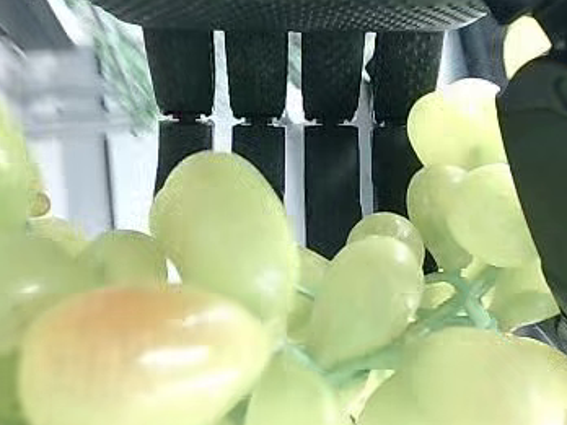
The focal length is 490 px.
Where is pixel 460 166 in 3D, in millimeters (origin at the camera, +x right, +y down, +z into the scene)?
(38, -10, 105)

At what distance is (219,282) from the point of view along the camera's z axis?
0.072 metres

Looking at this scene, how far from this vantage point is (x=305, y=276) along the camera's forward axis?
91 mm

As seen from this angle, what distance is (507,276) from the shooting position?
3.70 inches

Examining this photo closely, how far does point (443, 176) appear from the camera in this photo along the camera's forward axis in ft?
0.334

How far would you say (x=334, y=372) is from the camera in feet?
0.262

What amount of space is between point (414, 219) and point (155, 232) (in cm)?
5.5

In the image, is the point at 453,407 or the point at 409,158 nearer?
the point at 453,407

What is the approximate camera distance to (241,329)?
63 millimetres

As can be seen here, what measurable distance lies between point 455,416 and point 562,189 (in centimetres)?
3.6

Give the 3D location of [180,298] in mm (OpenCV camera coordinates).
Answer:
(-13, 10, 62)

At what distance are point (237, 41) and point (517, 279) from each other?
7.4 centimetres

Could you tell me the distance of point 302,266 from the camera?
0.300 feet

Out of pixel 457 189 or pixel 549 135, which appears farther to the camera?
pixel 457 189

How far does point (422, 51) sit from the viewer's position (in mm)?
109

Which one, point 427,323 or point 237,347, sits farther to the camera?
point 427,323

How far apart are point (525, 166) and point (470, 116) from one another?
0.034 meters

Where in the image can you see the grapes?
[147,359]
